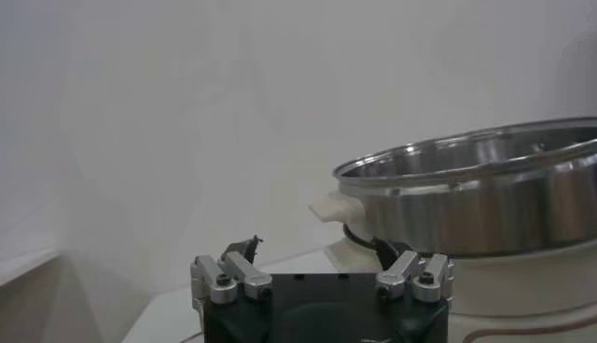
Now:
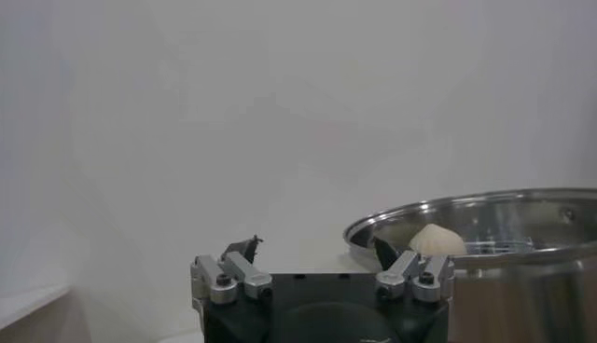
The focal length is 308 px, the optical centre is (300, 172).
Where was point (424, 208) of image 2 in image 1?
[410, 150]
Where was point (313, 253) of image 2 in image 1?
[303, 205]
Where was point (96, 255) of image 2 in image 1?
[86, 218]
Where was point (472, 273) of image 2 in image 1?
[453, 187]
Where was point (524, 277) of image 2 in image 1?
[499, 186]
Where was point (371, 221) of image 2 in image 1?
[360, 163]
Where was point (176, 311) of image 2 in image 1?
[172, 268]
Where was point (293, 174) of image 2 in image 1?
[279, 129]
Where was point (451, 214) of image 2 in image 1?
[435, 155]
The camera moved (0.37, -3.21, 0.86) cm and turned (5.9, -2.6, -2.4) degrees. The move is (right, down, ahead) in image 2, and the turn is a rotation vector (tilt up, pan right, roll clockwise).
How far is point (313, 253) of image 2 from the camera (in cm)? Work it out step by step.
Same point in image 1: (303, 205)
Lens distortion: small
With the camera's turn undone = (303, 205) rotated by (-5.9, 2.6, 2.4) degrees = (315, 238)
Shift in y = 238 − 253 = -15 px
Pixels from centre = 238 − 172 = 66 px
Depth = (focal length × move down − pixels from centre × move ahead) / shift = (308 × (-3.21) − 66 × 0.86) / (-15) = (-988.68 − 56.76) / (-15) = -1045.44 / (-15) = 69.7 cm
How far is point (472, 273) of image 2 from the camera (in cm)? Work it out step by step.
Same point in image 1: (453, 187)
Lens distortion: small
With the camera's turn undone = (453, 187) rotated by (-5.9, 2.6, 2.4) degrees = (471, 227)
Shift in y = 227 − 273 = -46 px
Pixels from centre = 227 − 172 = 55 px
Depth = (focal length × move down − pixels from centre × move ahead) / shift = (308 × (-3.21) − 55 × 0.86) / (-46) = (-988.68 − 47.3) / (-46) = -1035.98 / (-46) = 22.5 cm
